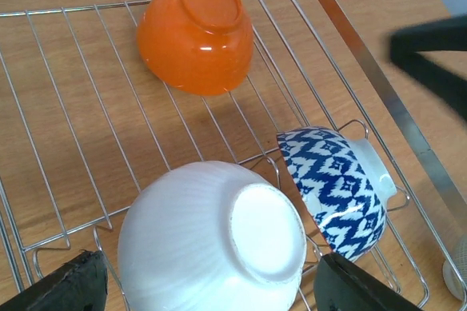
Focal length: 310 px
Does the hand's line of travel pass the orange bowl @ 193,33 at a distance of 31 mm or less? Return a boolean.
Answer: False
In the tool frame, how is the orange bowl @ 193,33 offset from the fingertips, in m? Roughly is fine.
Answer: left by 0.02, up by 0.05, forward by 0.21
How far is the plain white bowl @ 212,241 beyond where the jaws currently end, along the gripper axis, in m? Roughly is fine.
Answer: 0.05
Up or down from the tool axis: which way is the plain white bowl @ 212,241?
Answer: down
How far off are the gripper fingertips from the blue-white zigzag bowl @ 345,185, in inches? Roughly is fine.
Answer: 5
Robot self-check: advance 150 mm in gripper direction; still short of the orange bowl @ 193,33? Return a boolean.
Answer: True
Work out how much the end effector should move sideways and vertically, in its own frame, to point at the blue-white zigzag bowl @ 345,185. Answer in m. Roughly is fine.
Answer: right by 0.09, down by 0.03
